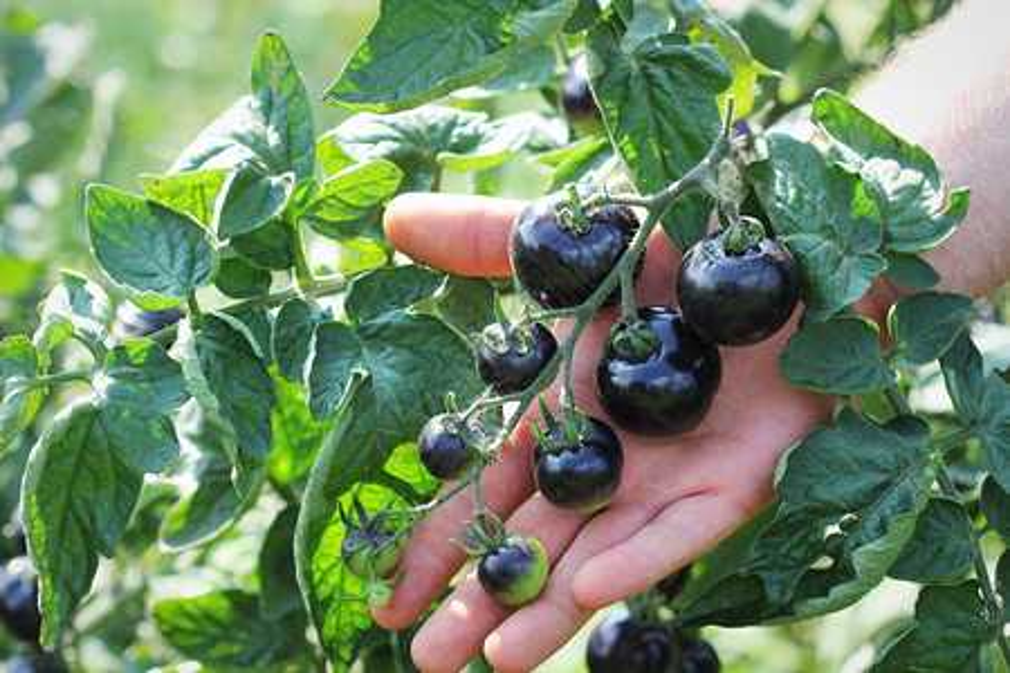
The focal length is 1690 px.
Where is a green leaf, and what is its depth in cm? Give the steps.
Location: (95, 476)
Edges: (41, 640), (151, 344)
Apparent size = sqrt((151 - 41)^2 + (640 - 344)^2) = 316 px
Physical size ≈ 8.7 cm
Depth = focal length * physical size / apparent size = 1690 * 8.7 / 316 = 46.5 cm
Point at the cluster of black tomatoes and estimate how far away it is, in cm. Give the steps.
Location: (629, 362)
Edges: (463, 546), (741, 227)
Apparent size = sqrt((741 - 463)^2 + (546 - 227)^2) = 423 px
Physical size ≈ 12.0 cm
Depth = focal length * physical size / apparent size = 1690 * 12.0 / 423 = 47.9 cm
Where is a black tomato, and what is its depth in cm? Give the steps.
Location: (660, 378)
Edges: (618, 425), (696, 335)
Apparent size = sqrt((696 - 618)^2 + (425 - 335)^2) = 119 px
Physical size ≈ 3.4 cm
Depth = focal length * physical size / apparent size = 1690 * 3.4 / 119 = 48.3 cm
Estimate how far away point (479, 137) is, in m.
0.535
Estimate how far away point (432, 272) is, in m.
0.521
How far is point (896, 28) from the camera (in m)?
0.674
